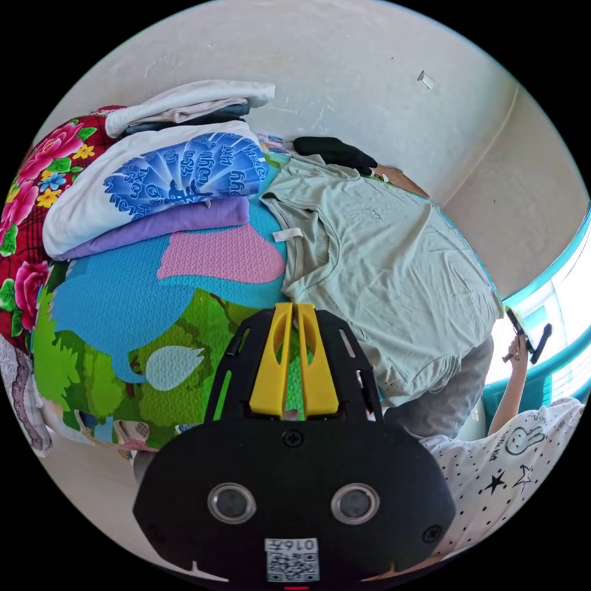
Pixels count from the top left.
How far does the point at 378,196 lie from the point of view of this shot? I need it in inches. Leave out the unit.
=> 20.9
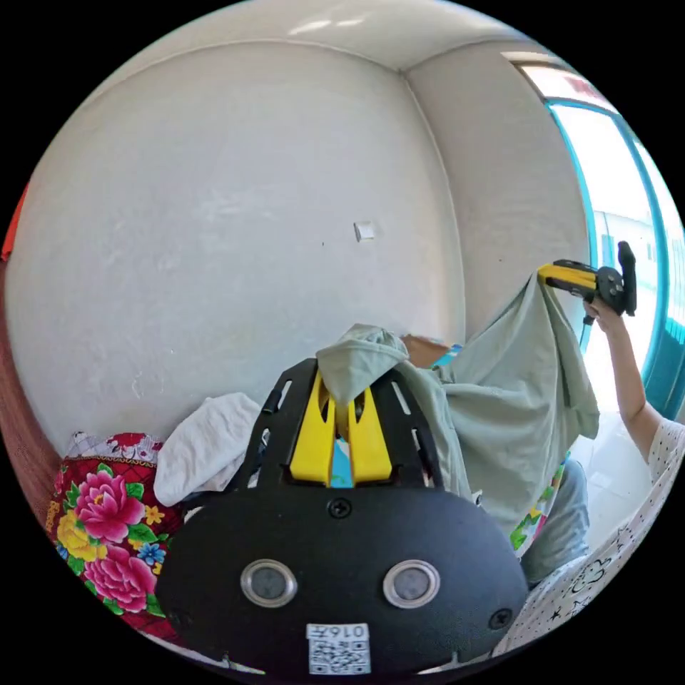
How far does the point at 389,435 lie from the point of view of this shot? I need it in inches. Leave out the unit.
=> 2.8
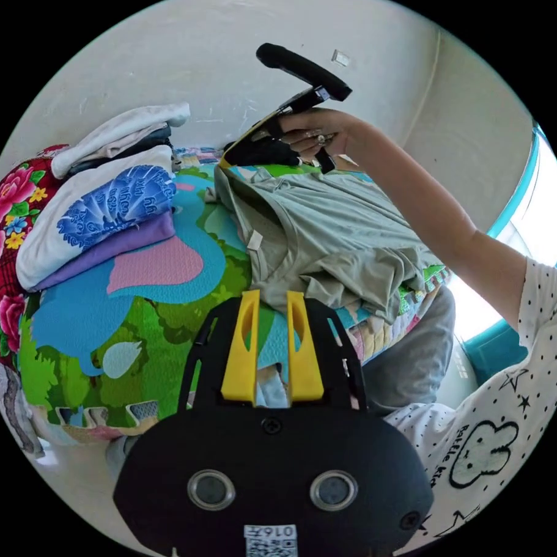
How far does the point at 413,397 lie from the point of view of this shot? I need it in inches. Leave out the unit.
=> 13.6
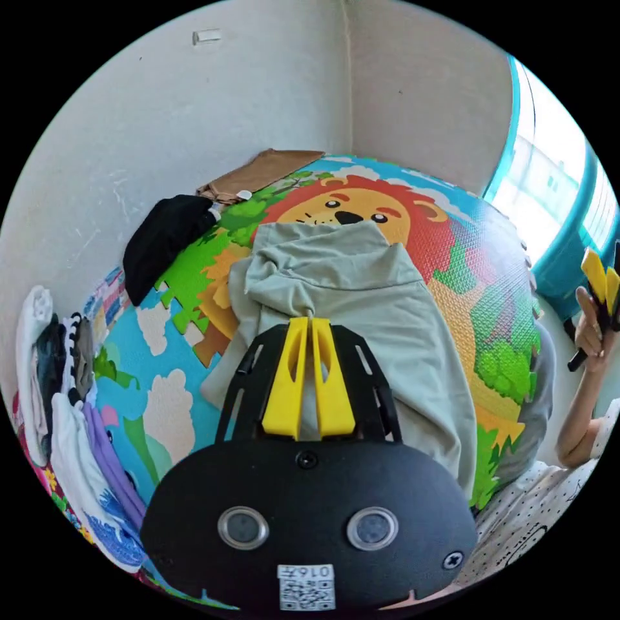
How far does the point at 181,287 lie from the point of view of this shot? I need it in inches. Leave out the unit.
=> 13.4
